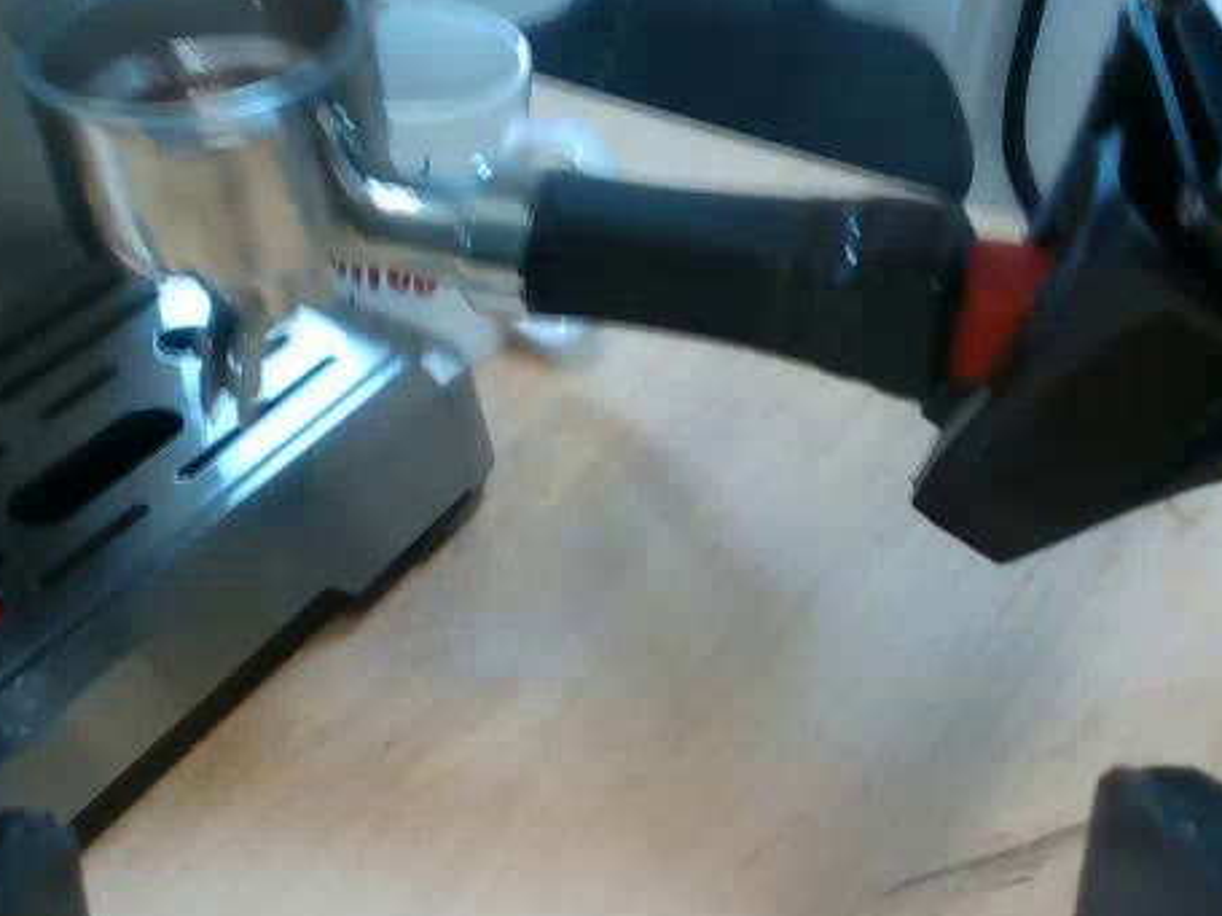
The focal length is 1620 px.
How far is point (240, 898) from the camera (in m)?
0.385
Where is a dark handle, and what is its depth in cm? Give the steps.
Position in the image: (844, 288)
Opposite edges: (536, 215), (956, 306)
Apparent size = sqrt((956 - 536)^2 + (306 - 215)^2) = 430 px
Real size: about 7.2 cm
Depth = focal length * real size / apparent size = 1620 * 7.2 / 430 = 27.1 cm
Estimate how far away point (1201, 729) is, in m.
0.436
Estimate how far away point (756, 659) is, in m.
0.452
